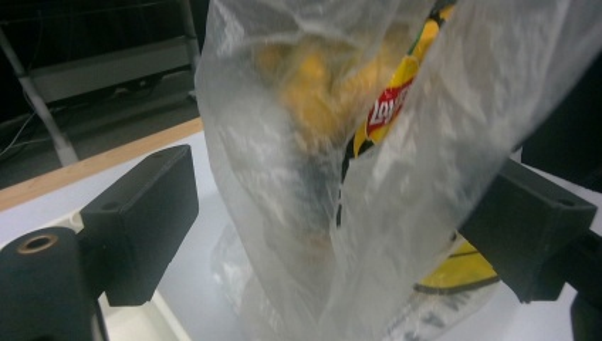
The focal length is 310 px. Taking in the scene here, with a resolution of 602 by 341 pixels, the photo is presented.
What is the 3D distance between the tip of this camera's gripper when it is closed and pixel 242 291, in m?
0.179

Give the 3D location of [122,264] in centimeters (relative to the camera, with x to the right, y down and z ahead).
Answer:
(-3.9, 2.0, 6.6)

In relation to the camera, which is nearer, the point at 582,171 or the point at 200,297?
the point at 200,297

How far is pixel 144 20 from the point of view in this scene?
172.9 cm

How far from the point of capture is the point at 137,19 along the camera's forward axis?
172.2 cm

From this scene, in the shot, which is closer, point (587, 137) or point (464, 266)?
point (464, 266)

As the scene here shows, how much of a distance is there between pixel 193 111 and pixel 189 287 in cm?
169.4

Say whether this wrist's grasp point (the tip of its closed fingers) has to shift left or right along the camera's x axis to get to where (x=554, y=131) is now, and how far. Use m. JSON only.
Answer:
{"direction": "right", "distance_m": 0.305}

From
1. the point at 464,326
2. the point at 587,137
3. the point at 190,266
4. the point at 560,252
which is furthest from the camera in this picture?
the point at 587,137

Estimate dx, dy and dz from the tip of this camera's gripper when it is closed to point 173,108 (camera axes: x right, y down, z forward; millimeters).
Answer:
(-758, -363, 1714)

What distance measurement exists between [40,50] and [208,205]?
1.684 meters

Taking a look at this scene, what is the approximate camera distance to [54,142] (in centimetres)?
143.1

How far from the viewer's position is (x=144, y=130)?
163.7 centimetres

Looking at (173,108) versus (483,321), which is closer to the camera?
(483,321)

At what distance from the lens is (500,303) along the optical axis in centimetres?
25.5

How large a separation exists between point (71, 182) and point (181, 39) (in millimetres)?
1503

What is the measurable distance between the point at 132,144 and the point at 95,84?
4.301 feet

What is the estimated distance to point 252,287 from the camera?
247mm

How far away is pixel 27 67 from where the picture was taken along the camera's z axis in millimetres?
1390

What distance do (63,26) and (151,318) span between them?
183.0cm

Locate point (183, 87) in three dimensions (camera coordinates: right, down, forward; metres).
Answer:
(-0.779, -0.554, 2.043)

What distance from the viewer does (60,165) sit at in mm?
1390

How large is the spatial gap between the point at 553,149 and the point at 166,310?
455 mm

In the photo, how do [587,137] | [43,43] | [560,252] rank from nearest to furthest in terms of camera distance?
[560,252]
[587,137]
[43,43]

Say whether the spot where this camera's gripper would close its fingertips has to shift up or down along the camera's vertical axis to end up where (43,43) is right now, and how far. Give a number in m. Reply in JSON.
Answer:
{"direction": "up", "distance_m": 0.595}

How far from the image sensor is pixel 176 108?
1823 millimetres

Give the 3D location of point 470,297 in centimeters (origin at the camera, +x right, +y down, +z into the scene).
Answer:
(14.3, 10.7, 25.7)
